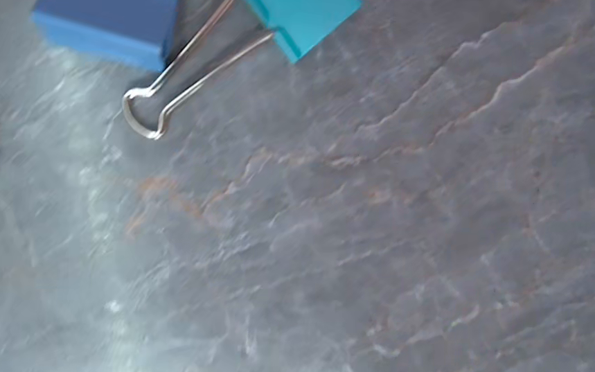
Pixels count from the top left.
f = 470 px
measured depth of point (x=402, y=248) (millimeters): 219
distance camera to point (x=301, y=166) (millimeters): 207
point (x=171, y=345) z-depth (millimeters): 205
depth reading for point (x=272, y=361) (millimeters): 215
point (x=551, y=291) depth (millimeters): 233
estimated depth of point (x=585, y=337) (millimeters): 238
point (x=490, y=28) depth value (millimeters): 215
